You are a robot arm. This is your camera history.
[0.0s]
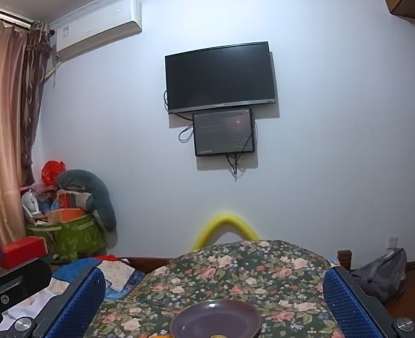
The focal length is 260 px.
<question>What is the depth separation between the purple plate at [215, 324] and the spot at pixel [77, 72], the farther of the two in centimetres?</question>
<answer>149.8</answer>
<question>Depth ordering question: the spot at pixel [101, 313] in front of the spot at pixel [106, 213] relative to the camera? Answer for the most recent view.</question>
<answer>Yes.</answer>
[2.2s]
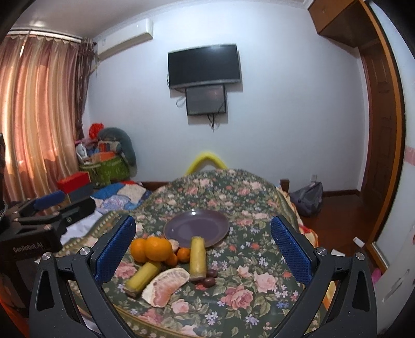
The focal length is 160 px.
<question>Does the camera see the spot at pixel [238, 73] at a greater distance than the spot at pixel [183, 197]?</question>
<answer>Yes.</answer>
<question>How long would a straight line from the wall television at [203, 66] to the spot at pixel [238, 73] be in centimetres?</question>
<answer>34.6</answer>
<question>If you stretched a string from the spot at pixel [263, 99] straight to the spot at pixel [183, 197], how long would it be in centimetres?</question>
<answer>127.8</answer>
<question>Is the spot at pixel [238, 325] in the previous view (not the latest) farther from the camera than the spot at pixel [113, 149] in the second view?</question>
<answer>No.</answer>
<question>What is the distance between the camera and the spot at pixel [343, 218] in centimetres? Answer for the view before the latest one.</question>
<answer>159.0</answer>
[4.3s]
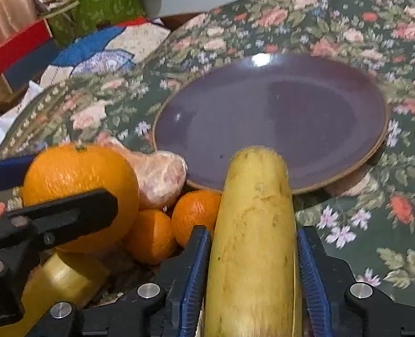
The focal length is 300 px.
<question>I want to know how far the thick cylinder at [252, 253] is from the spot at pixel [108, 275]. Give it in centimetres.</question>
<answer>11.0</answer>
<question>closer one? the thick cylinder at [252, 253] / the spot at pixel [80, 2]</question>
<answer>thick cylinder at [252, 253]</answer>
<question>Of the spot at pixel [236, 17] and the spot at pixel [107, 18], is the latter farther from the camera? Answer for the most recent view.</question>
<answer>Yes.</answer>
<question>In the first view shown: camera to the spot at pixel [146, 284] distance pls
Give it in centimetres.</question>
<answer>83.8</answer>
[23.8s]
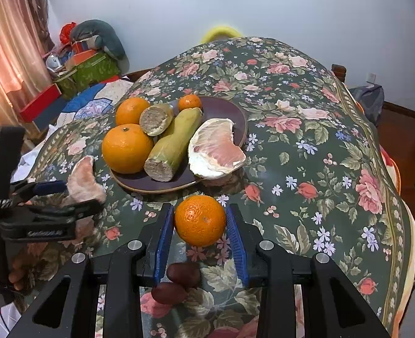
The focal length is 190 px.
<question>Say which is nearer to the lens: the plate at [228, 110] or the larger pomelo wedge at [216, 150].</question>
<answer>larger pomelo wedge</answer>
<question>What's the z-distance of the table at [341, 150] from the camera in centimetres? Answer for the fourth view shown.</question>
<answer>20.5</answer>
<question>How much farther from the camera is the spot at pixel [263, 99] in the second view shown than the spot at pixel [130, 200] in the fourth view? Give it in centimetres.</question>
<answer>120.8</answer>
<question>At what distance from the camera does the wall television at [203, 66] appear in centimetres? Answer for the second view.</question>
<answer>134.5</answer>
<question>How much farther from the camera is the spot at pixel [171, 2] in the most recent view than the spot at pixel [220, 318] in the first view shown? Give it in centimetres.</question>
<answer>45.5</answer>
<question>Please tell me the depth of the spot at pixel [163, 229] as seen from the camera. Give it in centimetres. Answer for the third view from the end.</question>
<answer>45.4</answer>
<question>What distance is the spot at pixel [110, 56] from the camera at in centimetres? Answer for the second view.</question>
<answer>149.7</answer>
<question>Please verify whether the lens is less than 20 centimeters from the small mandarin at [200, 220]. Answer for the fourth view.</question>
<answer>Yes.</answer>
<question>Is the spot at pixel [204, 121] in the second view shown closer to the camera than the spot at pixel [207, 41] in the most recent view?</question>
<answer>No.</answer>
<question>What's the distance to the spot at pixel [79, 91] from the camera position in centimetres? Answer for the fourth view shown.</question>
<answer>124.4</answer>
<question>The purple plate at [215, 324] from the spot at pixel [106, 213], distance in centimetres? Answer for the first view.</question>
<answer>155.4</answer>
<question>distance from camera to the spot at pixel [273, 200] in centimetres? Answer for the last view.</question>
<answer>17.5</answer>
